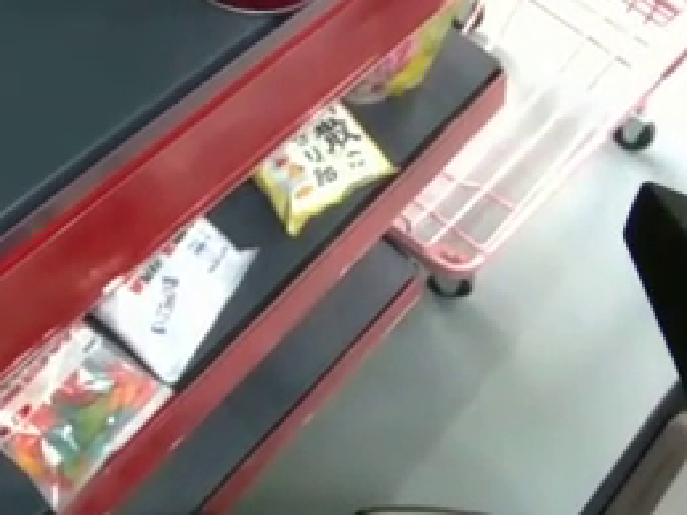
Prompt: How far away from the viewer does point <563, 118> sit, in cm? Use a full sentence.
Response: In this image, the depth of point <563, 118> is roughly 156 centimeters.

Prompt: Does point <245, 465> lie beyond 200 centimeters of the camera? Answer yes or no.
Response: no

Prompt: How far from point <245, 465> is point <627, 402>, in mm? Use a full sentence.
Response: Point <627, 402> and point <245, 465> are 666 millimeters apart.

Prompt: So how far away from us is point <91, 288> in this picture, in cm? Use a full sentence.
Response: In this image, the depth of point <91, 288> is roughly 29 centimeters.

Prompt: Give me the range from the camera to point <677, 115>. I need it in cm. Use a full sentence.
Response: Relative to the camera, point <677, 115> sits at a depth of 174 centimeters.

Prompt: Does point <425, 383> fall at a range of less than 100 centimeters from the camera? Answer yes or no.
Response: no

